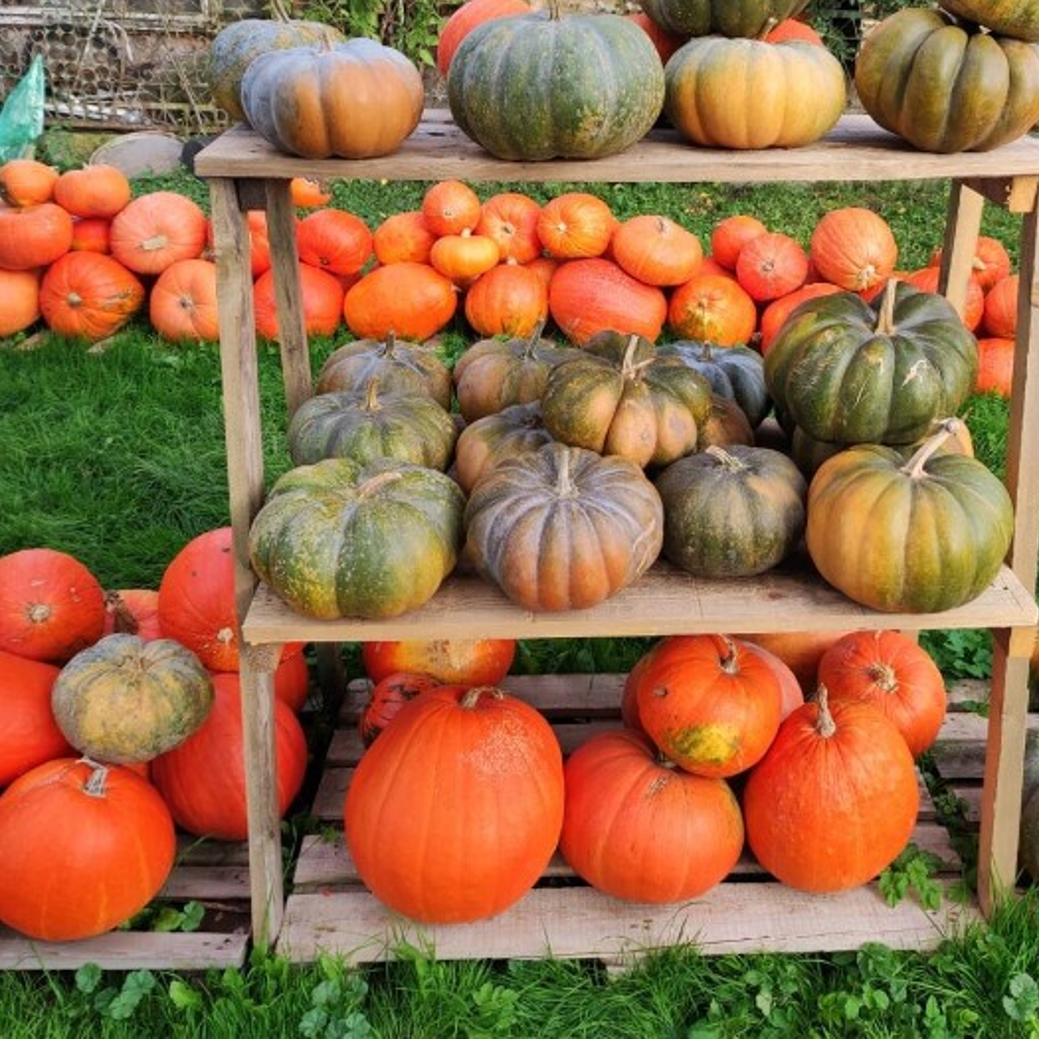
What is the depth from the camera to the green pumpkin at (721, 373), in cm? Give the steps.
Edge pixels: (662, 345), (759, 425)
Actual size across the line of sight ≈ 30.5 cm
Apparent size = √((759 − 662)² + (425 − 345)²) = 126 px
Focal length ≈ 1200 px
Depth = focal length × actual size ÷ apparent size = 1200 × 30.5 ÷ 126 = 290.5 cm
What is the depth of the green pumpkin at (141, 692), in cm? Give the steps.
Edge pixels: (51, 699), (212, 699)
Actual size across the line of sight ≈ 34.7 cm
Apparent size = 212 − 51 = 161 px
Depth = focal length × actual size ÷ apparent size = 1200 × 34.7 ÷ 161 = 258.6 cm
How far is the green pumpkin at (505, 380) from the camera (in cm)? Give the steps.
Edge pixels: (454, 388), (572, 350)
Actual size across the line of sight ≈ 29.8 cm
Apparent size = √((572 − 454)² + (388 − 350)²) = 124 px
Depth = focal length × actual size ÷ apparent size = 1200 × 29.8 ÷ 124 = 288.4 cm
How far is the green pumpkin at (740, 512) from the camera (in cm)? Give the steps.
Edge pixels: (657, 490), (806, 490)
Actual size across the line of sight ≈ 30.0 cm
Apparent size = 806 − 657 = 149 px
Depth = focal length × actual size ÷ apparent size = 1200 × 30.0 ÷ 149 = 241.6 cm
